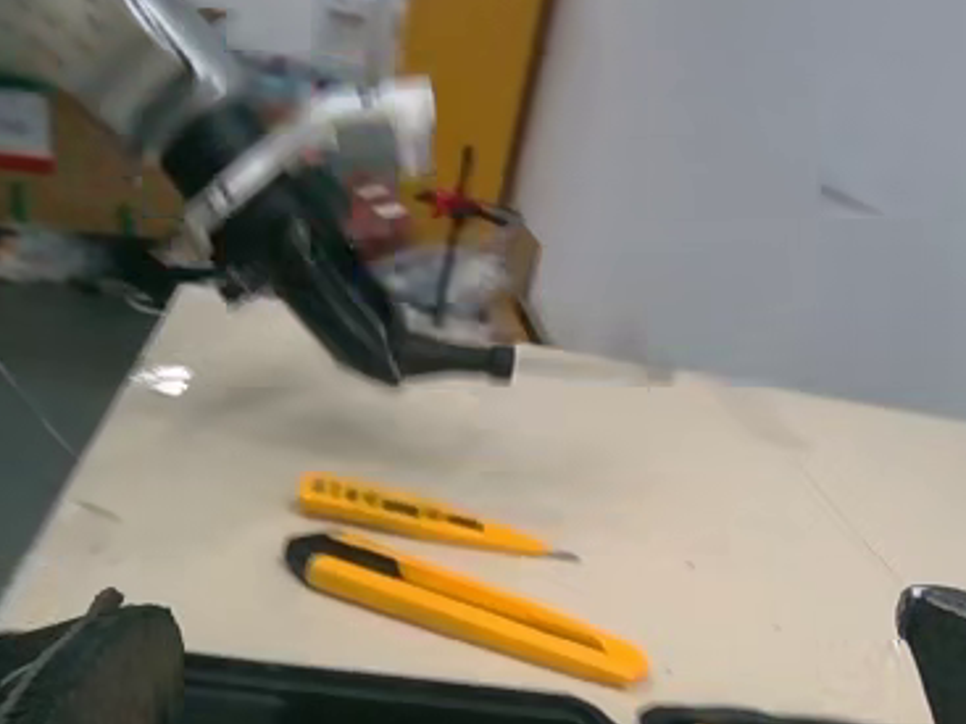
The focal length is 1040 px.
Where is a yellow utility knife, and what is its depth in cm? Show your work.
Pixel: (348, 567)
Endpoints: (287, 545), (645, 670)
Apparent size = √((645 - 287)² + (670 - 545)²) = 379 px
Actual size ≈ 14.3 cm
Depth = focal length × actual size / apparent size = 1040 × 14.3 / 379 = 39.2 cm
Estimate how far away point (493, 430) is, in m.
0.566
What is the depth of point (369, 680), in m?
0.305
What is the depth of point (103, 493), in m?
0.422
